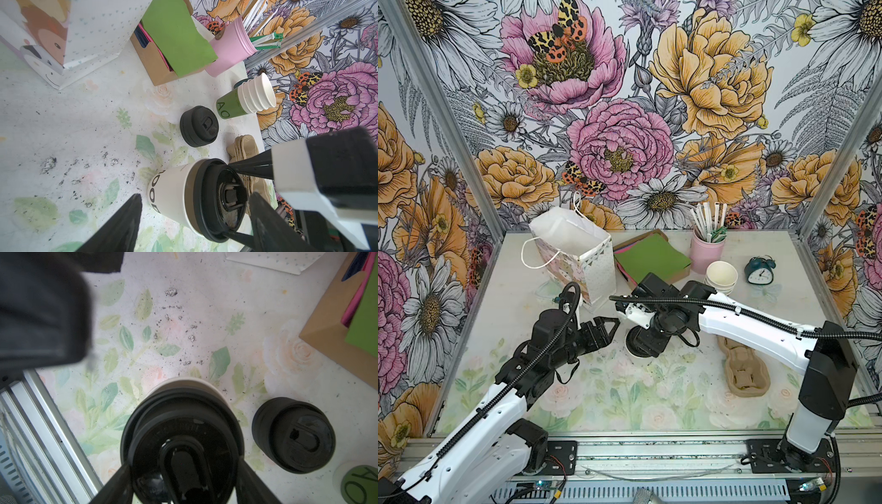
Is the gripper pointing at the round black plastic sip lid @ 220,196 tightly enough, meaning within 0.05 m?
(A) Yes (B) No
B

From the jaws, how far left or right is the small pale paper cup @ 169,191?
(A) 0.03 m to the left (B) 0.03 m to the right
A

How far should the end effector advance along its axis to be level with the round black plastic sip lid @ 220,196?
(A) 0.03 m (B) 0.02 m (C) 0.05 m (D) 0.01 m
C

